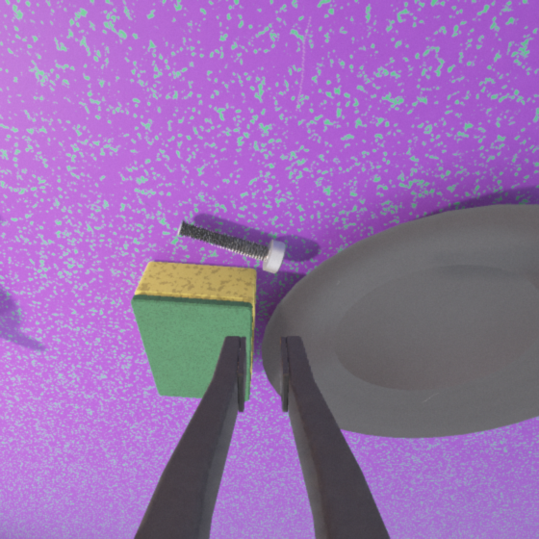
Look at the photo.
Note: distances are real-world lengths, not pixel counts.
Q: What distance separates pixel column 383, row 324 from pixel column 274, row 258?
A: about 4 inches
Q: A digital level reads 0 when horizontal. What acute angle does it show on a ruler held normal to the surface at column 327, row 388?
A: about 69°
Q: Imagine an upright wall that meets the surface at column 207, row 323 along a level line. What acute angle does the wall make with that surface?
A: about 90°
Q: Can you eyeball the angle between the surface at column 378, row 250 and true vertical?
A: about 68°
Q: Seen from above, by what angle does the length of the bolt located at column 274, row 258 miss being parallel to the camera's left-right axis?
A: about 20°
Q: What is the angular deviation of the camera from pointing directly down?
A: about 42°
